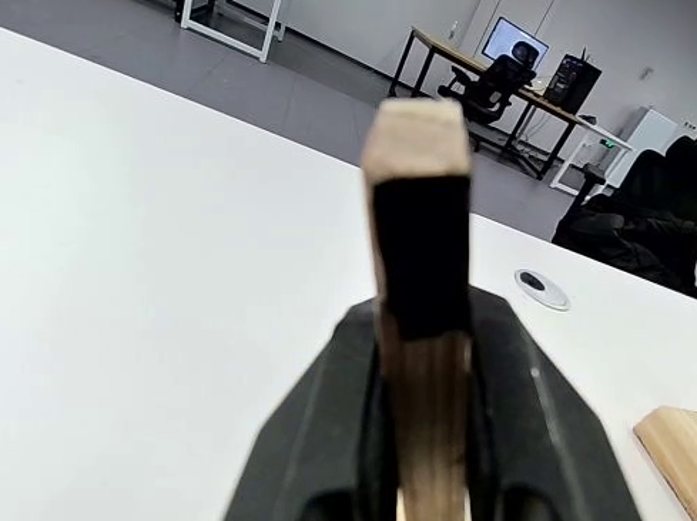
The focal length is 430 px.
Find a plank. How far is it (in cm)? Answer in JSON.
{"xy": [432, 423], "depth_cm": 7.0}
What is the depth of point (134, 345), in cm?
21.1
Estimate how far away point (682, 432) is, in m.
0.29
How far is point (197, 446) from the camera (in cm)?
18.5
